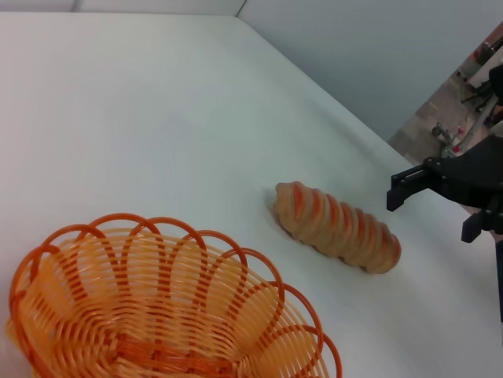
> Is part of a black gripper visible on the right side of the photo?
Yes, part of a black gripper is visible on the right.
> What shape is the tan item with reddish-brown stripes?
Long and rounded, like a small loaf
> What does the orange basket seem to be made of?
Woven plastic or wicker
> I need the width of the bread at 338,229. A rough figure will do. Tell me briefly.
From the image, the width of the bread at 338,229 is estimated at 5 centimetres.
